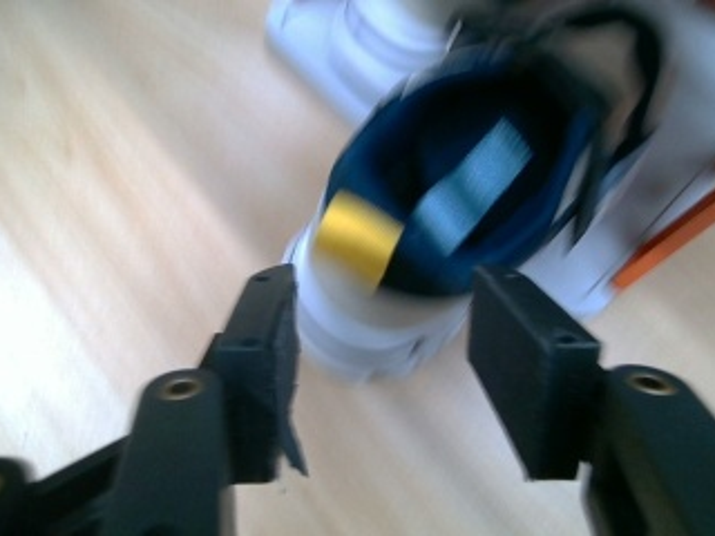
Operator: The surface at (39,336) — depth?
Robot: ~20.3 centimetres.
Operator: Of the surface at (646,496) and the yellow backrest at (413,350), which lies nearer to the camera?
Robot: Yellow backrest not found.
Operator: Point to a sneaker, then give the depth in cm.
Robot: (430,237), 14.6 centimetres
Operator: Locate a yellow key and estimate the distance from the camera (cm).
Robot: Can't see any yellow key.
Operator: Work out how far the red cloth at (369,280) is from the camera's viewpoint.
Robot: No red cloth visible.
